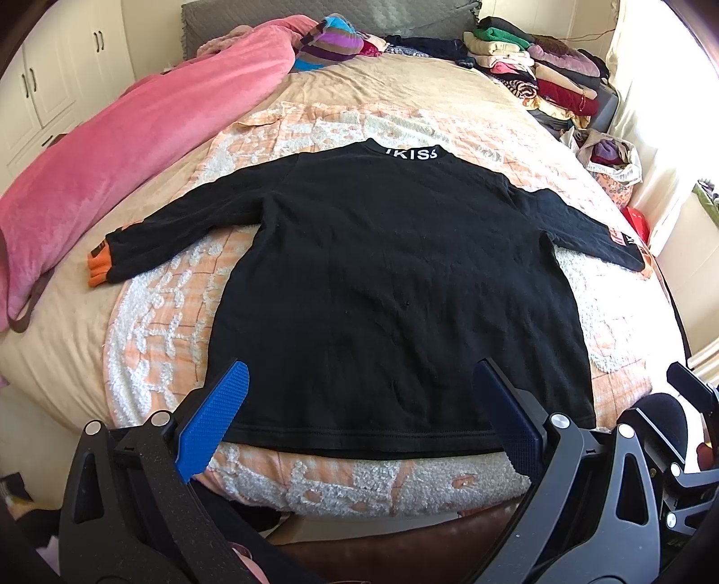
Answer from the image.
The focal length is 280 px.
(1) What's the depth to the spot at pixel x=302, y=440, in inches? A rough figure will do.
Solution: About 8 inches from the camera.
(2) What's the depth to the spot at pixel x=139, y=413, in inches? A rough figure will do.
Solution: About 8 inches from the camera.
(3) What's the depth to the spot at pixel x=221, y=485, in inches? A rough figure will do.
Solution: About 8 inches from the camera.
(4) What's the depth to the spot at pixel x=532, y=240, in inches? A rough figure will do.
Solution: About 13 inches from the camera.
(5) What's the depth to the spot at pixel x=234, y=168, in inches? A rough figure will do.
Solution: About 17 inches from the camera.
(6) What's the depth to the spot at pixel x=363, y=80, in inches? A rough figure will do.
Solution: About 31 inches from the camera.
